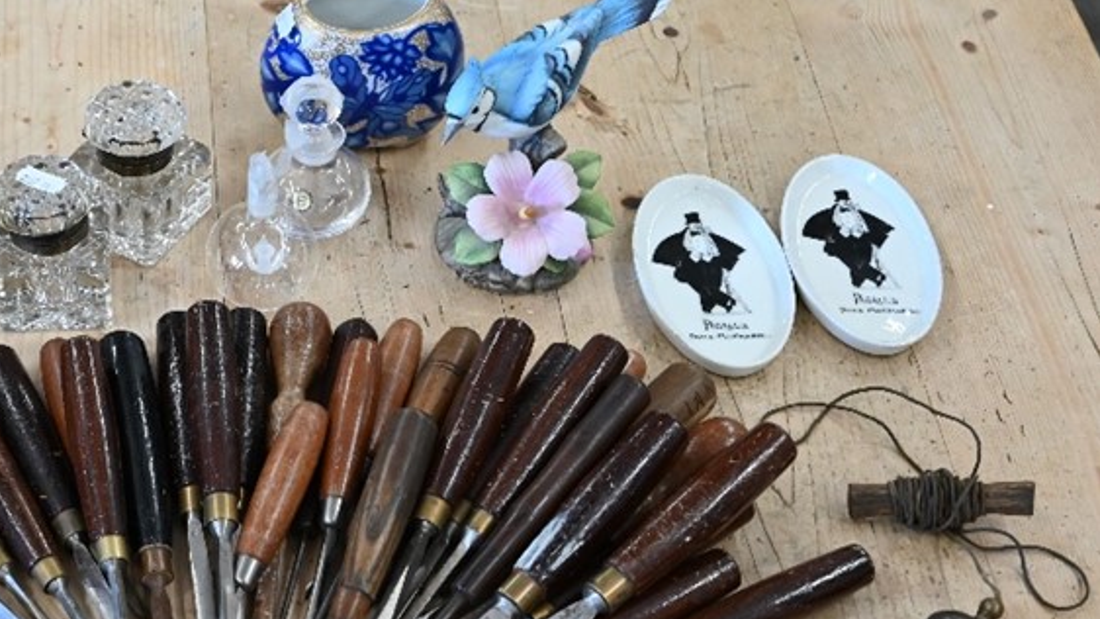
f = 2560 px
[request] Determine the distance from the blue bird figurine located at x=549, y=65 to the dark brown chisel handle located at x=764, y=604. (in feet)
[reply] 1.0 ft
[request] How much distance lies between point x=983, y=267 and the blue and white ceramic pot located at x=370, y=57, point to point in feet?
[reply] 1.2 ft
[request] Camera-to-blue and white ceramic pot range in feet?
[reply] 4.5 ft
